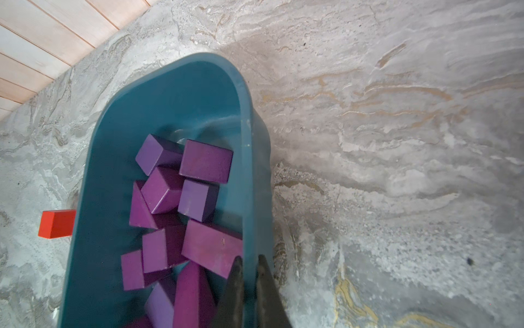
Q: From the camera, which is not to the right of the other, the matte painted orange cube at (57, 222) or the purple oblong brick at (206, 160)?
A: the matte painted orange cube
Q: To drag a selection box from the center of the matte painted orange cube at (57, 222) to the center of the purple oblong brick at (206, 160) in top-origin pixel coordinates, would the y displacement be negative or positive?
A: negative
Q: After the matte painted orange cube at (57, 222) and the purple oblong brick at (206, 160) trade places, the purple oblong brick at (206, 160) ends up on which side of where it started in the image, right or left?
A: left
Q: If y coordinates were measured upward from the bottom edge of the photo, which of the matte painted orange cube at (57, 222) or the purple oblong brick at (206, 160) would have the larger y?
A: the purple oblong brick
